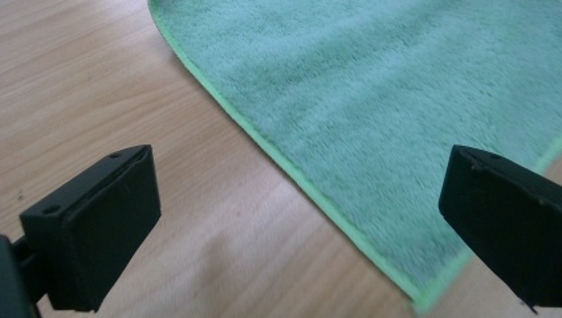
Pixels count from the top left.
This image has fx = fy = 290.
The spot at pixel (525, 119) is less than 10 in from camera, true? Yes
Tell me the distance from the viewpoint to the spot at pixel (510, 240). It's 2.6 in away.
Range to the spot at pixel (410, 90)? Maybe 7.0 in.
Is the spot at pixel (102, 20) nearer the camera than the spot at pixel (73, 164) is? No
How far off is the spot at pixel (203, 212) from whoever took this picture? Roughly 5.6 in from the viewpoint.
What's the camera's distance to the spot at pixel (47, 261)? It's roughly 2.2 in from the lens.
